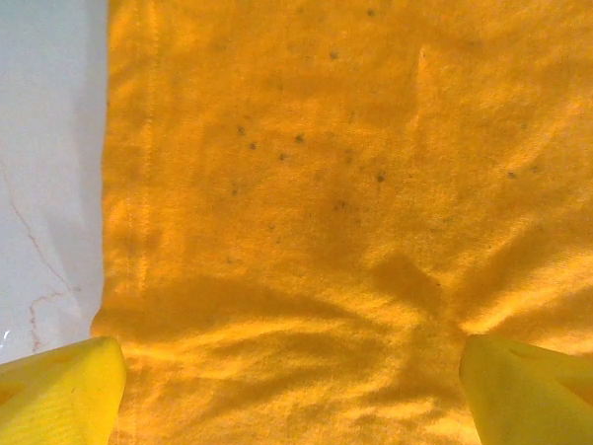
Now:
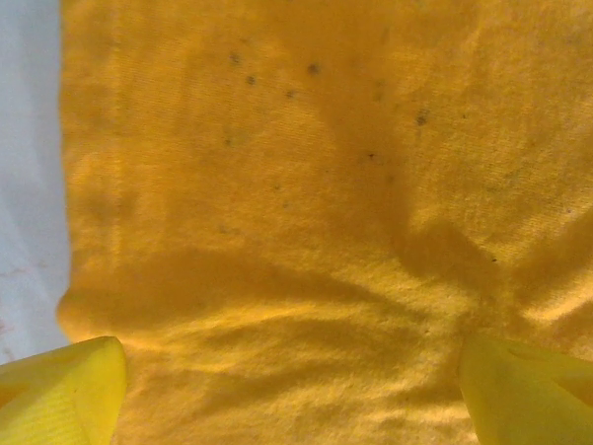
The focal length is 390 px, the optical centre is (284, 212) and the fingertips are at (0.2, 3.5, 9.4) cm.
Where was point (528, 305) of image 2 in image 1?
[464, 319]
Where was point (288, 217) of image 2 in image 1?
[281, 251]
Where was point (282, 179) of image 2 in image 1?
[276, 221]
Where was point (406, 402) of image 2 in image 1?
[375, 400]
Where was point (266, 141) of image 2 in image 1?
[264, 192]
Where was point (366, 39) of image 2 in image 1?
[338, 119]
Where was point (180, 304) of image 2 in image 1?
[192, 321]
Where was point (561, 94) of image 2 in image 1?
[479, 162]
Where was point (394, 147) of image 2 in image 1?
[360, 198]
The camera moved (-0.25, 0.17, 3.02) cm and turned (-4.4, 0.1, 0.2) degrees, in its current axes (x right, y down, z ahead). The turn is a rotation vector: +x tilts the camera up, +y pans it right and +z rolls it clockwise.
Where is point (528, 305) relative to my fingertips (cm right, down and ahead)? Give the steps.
Same point in image 1: (464, 319)
Lens distortion: small
Without the rotation = (464, 319) rotated by (4.4, -0.1, -0.2) degrees = (460, 287)
Shift in x = 460 - 528 = -68 px
Pixels from centre = 460 - 284 = 176 px
Depth = (focal length · move right - pixels from centre · move ahead) / shift = (390 · (-0.25) - 176 · 3.02) / (-68) = (-97.5 - 531.52) / (-68) = -629.02 / (-68) = 9.3 cm
Right of the camera = (x - centre x) · depth / focal length = (528 - 284) · 9.3 / 390 = 5.8 cm
Down from the camera = (y - centre y) · depth / focal length = (305 - 212) · 9.3 / 390 = 2.2 cm
From the fingertips = (right, down, depth) - fingertips = (5.8, 2.2, 9.3) - (0.2, 3.5, 9.4) = (5.6, -1.3, -0.1) cm
Between the fingers? no
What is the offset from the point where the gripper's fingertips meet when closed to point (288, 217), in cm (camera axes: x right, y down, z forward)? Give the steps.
Same point in image 1: (281, 251)
Lens distortion: small
Without the rotation = (281, 251) rotated by (4.4, -0.1, -0.2) degrees = (280, 221)
Shift in x = 280 - 288 = -8 px, too small to triangulate
Depth ≈ 10.5 cm
Right of the camera = (x - centre x) · depth / focal length = (288 - 284) · 10.5 / 390 = 0.1 cm
Down from the camera = (y - centre y) · depth / focal length = (217 - 212) · 10.5 / 390 = 0.1 cm
From the fingertips = (right, down, depth) - fingertips = (0.1, 0.1, 10.5) - (0.2, 3.5, 9.4) = (-0.1, -3.4, 1.1) cm
Between the fingers? no
